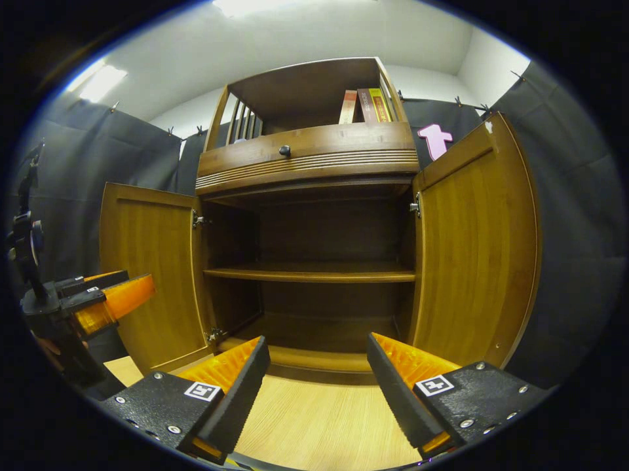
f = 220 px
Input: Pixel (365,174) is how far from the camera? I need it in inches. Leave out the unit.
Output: 17
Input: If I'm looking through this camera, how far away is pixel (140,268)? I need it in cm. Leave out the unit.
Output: 35
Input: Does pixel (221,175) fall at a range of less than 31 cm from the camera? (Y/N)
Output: N
